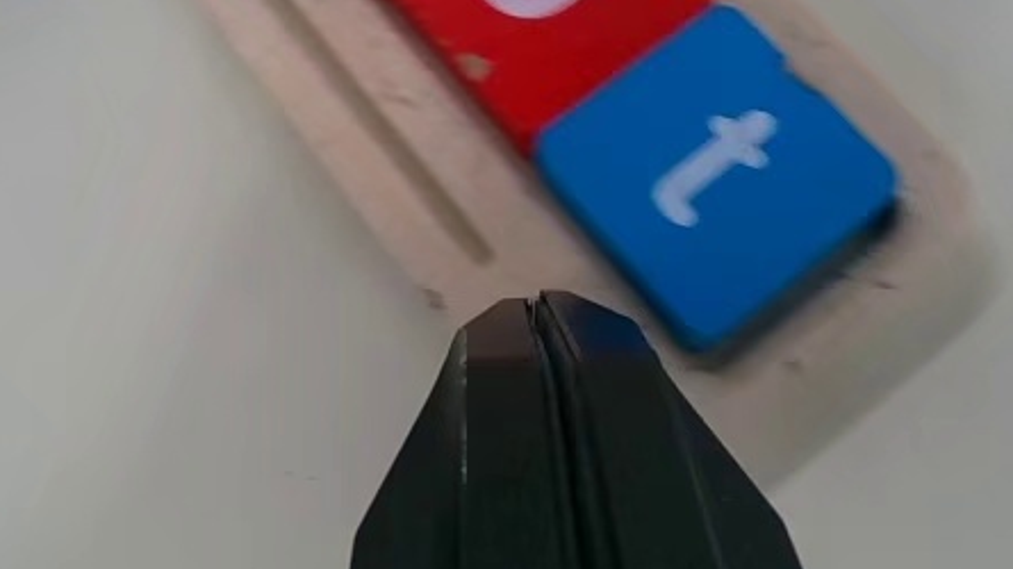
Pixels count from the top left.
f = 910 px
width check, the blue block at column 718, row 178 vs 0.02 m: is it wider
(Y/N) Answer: Y
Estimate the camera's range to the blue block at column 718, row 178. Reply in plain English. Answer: Measured from the camera, the blue block at column 718, row 178 is 0.108 m away.
